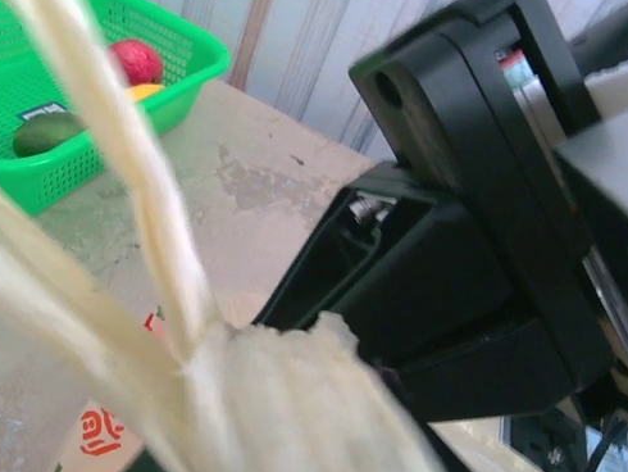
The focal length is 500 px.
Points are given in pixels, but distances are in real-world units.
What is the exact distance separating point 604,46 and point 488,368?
2.97 inches

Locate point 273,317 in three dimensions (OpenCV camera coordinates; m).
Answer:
(-0.011, 0.022, 0.139)

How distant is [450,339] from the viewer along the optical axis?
0.095 metres

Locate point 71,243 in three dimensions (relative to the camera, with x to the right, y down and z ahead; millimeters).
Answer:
(-215, 6, 430)

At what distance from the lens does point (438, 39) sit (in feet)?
0.272

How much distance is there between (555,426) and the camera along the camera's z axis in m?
0.473

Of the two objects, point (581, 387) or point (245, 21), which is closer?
point (581, 387)

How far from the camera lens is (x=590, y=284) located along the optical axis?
0.302 feet

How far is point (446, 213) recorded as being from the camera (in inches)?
3.44

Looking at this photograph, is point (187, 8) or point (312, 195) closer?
point (312, 195)

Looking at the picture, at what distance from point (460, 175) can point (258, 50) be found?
73.8 cm

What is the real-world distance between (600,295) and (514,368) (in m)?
0.020

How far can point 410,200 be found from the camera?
10.0 cm

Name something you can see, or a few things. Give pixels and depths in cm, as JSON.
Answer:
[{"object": "bunched handle", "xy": [301, 434], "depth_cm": 7.7}]

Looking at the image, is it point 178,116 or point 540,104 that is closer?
point 540,104

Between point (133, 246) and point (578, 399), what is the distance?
0.407 meters

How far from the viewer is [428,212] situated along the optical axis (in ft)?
0.296

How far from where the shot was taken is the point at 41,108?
1.764 feet
